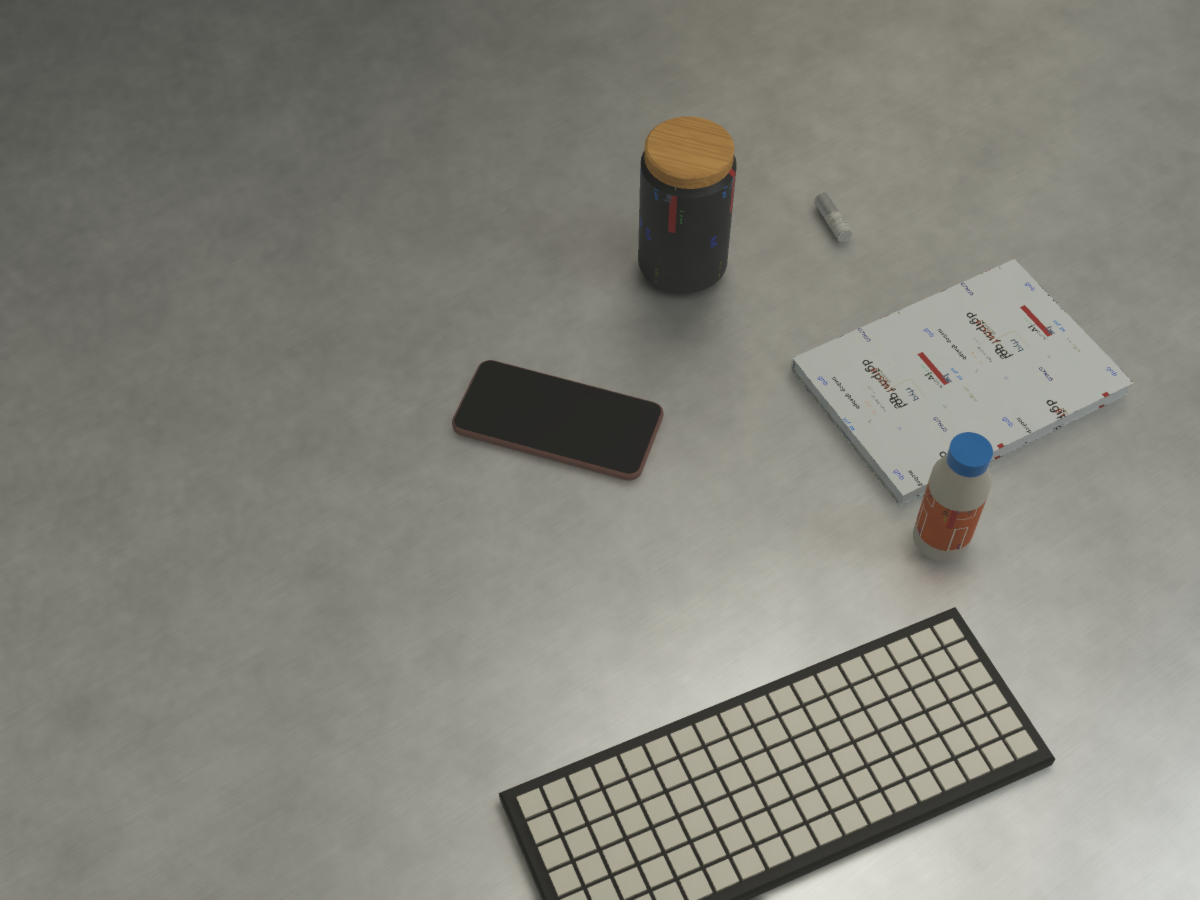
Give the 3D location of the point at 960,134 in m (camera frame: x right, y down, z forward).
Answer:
(0.339, -0.296, 1.390)

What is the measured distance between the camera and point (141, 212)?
4.379 ft

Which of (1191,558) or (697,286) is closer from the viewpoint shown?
(1191,558)

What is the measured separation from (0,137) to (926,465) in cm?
90.6

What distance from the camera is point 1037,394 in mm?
1191

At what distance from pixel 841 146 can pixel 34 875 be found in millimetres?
916

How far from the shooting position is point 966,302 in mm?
1248

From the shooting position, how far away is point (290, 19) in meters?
1.491

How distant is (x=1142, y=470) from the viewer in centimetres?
116.6

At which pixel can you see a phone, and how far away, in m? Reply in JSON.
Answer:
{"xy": [558, 419], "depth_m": 1.187}

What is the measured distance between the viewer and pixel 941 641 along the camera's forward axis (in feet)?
3.483

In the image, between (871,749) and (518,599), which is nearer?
(871,749)

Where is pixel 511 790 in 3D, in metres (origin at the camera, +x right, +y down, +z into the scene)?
(-0.060, 0.230, 0.998)

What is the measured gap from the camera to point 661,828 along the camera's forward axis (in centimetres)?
97.9

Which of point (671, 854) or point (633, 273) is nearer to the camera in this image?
point (671, 854)

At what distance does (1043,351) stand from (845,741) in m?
0.398

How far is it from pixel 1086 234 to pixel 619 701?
617 mm

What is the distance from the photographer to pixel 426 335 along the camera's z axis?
4.099 ft

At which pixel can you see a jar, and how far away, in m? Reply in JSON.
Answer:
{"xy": [686, 204], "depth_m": 1.182}
